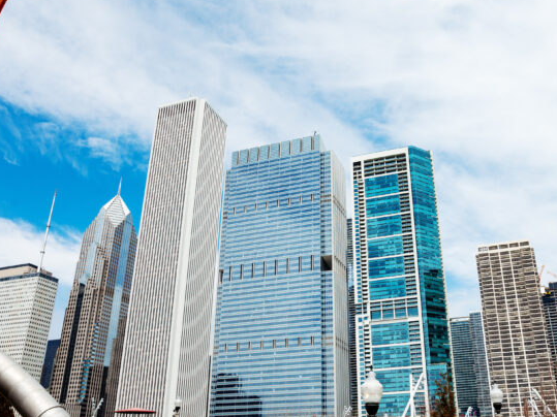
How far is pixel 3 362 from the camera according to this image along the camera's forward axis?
15.0 m

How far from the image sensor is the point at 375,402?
39.8 feet

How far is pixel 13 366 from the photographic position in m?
15.0

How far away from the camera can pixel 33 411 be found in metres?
13.9

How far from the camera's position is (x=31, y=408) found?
1398 cm

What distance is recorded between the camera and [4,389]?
578 inches

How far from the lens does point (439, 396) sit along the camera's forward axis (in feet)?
56.2
